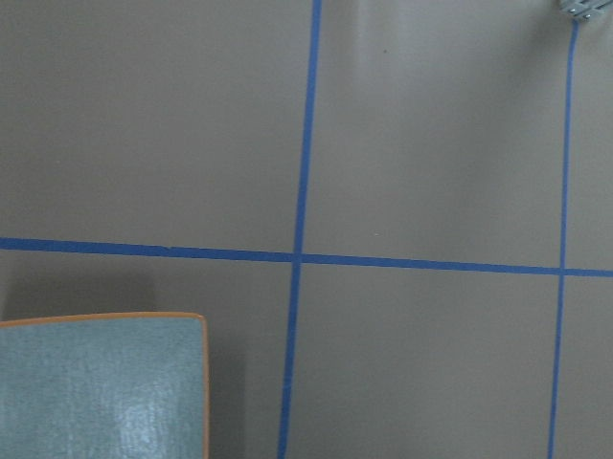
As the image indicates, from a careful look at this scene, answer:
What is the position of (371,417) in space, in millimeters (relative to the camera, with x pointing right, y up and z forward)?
(75, -216, 515)

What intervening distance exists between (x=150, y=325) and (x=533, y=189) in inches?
20.48

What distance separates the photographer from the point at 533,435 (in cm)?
60.9

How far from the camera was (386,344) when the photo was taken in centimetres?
52.3

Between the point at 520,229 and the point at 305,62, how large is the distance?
36.2 cm

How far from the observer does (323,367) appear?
0.494 metres

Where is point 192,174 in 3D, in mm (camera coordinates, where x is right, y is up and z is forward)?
(-114, 56, 442)

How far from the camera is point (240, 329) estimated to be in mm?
459

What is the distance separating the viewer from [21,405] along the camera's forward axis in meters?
0.344

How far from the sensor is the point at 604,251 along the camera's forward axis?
66.4 centimetres

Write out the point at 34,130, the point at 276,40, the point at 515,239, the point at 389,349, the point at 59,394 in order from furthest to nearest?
the point at 515,239, the point at 389,349, the point at 276,40, the point at 34,130, the point at 59,394

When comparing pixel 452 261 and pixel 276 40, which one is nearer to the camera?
pixel 276 40

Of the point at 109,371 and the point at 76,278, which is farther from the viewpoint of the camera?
the point at 76,278

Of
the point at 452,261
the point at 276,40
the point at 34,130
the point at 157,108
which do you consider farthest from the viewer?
the point at 452,261

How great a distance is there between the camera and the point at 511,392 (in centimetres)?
59.5

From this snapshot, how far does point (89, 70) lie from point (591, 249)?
689 millimetres

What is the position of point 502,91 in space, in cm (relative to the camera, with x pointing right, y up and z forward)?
(26.0, 18.7, 59.1)

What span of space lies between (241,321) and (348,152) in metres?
0.221

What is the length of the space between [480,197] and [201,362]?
40.2 cm

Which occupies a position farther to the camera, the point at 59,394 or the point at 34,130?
the point at 34,130

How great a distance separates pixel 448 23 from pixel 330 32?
0.550 feet

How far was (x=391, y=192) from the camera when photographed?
52.7 centimetres

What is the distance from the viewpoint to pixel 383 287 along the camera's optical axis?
20.58 inches
